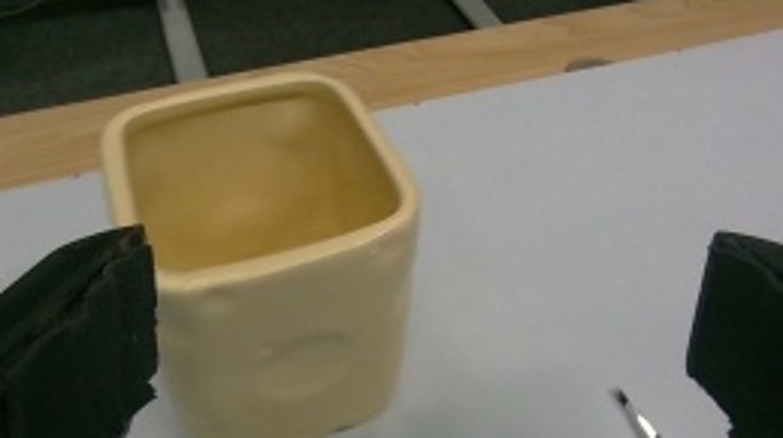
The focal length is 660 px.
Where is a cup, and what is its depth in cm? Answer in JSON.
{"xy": [267, 288], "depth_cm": 16.8}
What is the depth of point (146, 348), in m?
0.092
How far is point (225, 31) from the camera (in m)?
1.641
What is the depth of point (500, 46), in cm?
48.8
